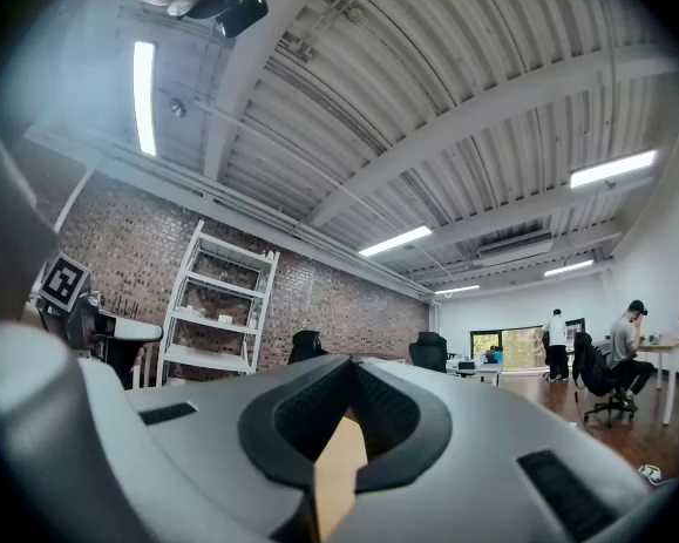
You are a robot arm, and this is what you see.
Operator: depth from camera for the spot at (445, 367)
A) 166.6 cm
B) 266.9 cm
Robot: A
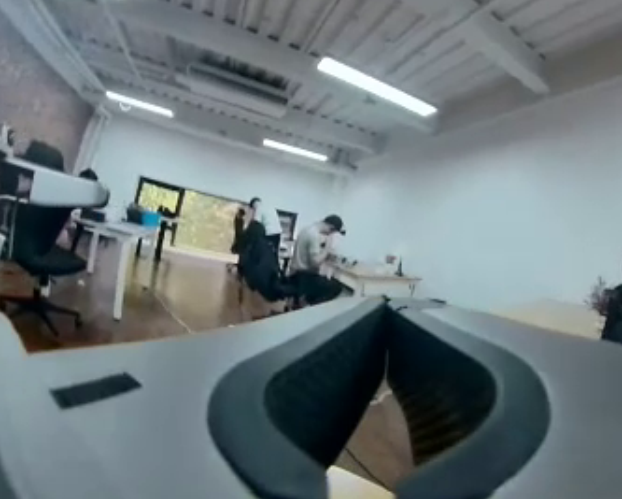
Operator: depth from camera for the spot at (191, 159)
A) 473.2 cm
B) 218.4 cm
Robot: A
